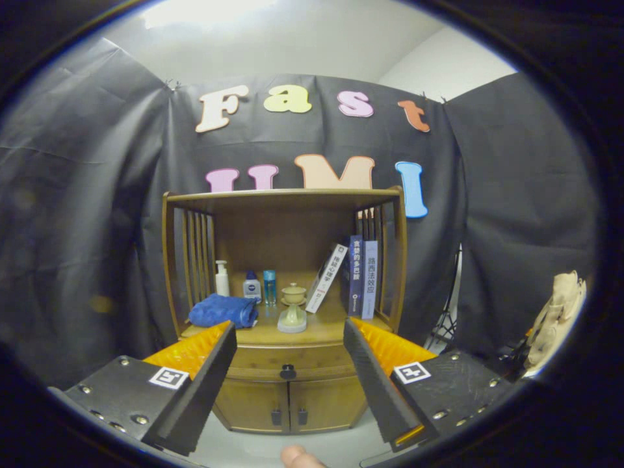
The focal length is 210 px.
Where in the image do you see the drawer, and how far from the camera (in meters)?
(286, 360), 0.404 meters

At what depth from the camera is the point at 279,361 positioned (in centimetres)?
40.3

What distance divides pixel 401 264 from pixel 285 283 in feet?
1.507

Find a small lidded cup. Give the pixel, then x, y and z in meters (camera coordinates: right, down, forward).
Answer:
(294, 294), at (-0.053, 0.222, 0.661)

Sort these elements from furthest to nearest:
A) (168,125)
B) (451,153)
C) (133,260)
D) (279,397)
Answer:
(451,153)
(168,125)
(133,260)
(279,397)

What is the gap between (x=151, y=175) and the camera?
2.373 ft

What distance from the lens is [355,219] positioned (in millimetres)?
779

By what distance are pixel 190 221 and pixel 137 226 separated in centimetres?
40.3

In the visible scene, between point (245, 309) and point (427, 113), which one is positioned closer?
point (245, 309)

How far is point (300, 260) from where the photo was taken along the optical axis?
78.1cm

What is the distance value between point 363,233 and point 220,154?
0.705 meters

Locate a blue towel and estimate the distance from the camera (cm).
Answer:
[222, 310], 47.7 cm

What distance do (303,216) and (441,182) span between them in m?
0.776

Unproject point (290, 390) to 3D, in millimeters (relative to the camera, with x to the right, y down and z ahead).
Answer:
(-40, 461, 400)

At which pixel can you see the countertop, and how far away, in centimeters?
(324, 329), 49.6 centimeters

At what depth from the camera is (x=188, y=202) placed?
0.443 meters

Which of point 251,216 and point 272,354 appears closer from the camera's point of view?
point 272,354

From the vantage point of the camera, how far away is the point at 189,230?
1.782 ft

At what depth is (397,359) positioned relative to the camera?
0.283ft

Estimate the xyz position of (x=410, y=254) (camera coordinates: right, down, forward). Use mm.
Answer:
(454, 102, 900)

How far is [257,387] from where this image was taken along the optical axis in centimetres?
39.0
